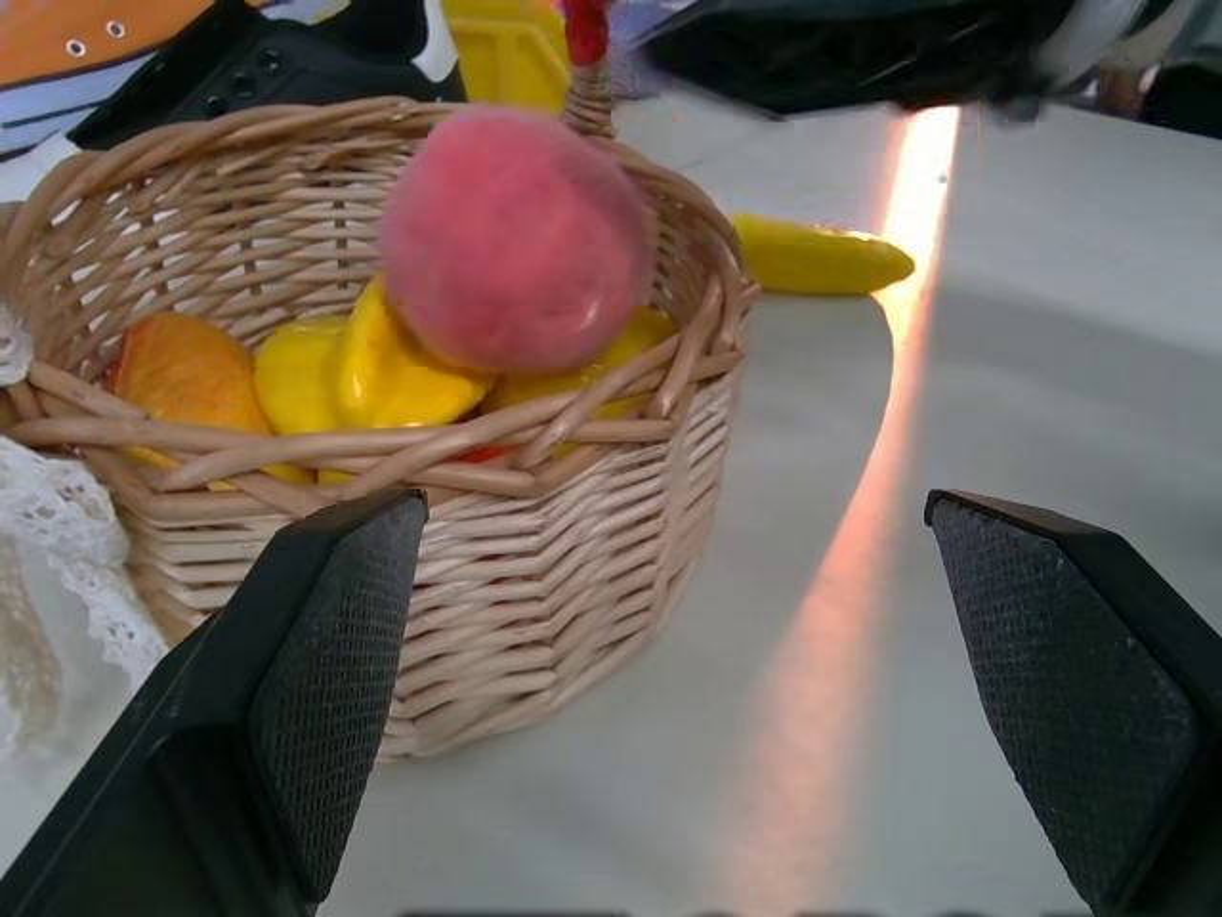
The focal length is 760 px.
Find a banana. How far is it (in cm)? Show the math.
Position in the image: (820, 255)
Edges: (816, 294), (826, 226)
Size in pixels = √((826 - 816)² + (294 - 226)²) = 69 px
True size ≈ 3.5 cm
Distance from the camera = focal length · true size / size in pixels = 760 · 3.5 / 69 = 38.6 cm
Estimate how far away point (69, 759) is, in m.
0.189
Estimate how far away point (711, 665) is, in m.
0.217
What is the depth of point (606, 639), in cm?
20.6
